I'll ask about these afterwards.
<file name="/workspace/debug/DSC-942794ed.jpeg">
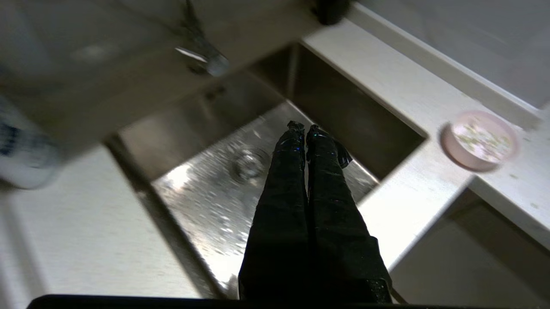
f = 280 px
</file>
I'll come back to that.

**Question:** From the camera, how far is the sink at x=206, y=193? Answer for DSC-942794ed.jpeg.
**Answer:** 69.1 cm

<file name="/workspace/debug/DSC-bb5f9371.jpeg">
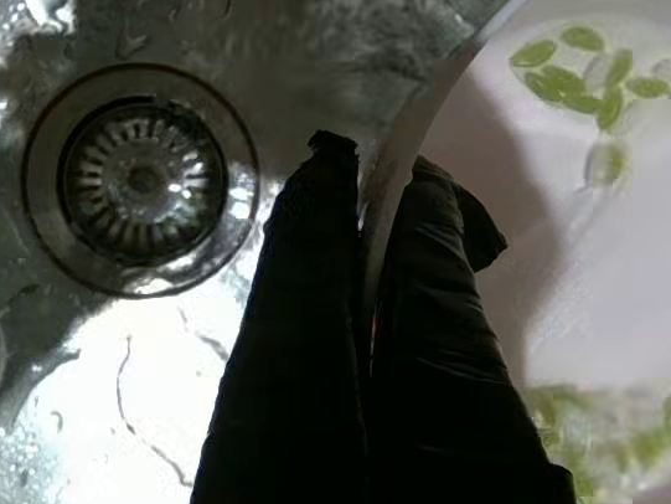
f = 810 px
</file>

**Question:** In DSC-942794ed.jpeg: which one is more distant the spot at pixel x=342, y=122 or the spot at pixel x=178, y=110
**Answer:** the spot at pixel x=342, y=122

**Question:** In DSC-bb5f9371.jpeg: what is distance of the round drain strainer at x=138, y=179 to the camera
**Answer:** 39.3 cm

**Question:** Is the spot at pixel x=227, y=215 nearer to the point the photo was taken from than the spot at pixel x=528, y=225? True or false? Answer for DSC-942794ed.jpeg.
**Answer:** false

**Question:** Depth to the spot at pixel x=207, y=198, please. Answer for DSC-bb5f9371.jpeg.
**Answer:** 40.2 cm

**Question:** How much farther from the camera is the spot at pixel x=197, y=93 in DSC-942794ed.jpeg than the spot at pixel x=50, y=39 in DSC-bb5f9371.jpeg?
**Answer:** 22.4 cm

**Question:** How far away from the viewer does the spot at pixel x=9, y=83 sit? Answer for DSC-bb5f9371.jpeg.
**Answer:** 36.8 cm

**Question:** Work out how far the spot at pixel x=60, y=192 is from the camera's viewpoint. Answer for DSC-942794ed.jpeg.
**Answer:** 44.6 cm

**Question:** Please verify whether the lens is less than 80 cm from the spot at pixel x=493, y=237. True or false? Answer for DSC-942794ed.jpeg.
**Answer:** true

